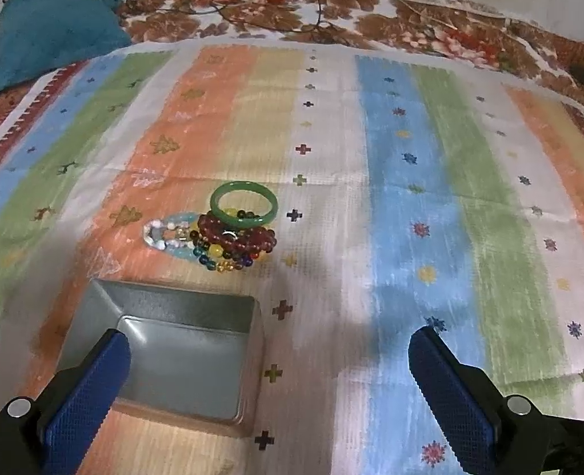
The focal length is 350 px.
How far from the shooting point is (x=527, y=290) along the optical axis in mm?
319

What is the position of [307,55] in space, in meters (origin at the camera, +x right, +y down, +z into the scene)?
(0.033, -0.356, 0.625)

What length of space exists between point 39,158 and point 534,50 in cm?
116.2

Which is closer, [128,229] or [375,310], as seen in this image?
[375,310]

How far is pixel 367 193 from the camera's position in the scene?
0.395 meters

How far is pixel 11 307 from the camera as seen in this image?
0.282 m

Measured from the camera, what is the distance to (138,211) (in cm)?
37.3

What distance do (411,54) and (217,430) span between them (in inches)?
30.31

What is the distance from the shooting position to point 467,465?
0.217ft

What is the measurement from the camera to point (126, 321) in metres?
0.283

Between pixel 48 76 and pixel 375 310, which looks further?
pixel 48 76

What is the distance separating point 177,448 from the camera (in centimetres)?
22.4

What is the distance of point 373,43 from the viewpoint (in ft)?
2.234

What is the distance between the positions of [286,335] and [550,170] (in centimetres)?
49.0

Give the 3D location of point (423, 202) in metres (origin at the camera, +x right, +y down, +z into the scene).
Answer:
(0.154, -0.041, 0.390)

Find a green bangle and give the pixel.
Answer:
[245,204]

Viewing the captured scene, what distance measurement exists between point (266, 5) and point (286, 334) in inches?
33.00

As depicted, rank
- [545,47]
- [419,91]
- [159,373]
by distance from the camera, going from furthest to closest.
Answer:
[545,47] → [419,91] → [159,373]
